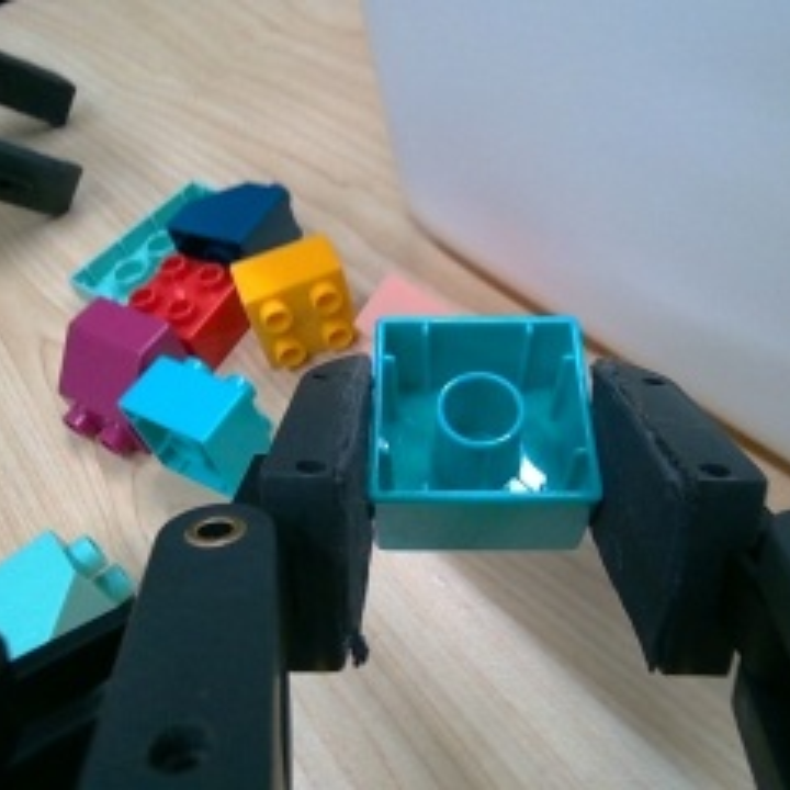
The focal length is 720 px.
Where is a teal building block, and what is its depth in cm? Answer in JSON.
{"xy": [195, 416], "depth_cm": 18.6}
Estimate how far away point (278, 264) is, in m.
0.22
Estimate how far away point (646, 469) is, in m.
0.08
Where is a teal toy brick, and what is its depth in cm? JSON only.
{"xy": [485, 462], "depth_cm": 9.7}
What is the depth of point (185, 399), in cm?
19.0
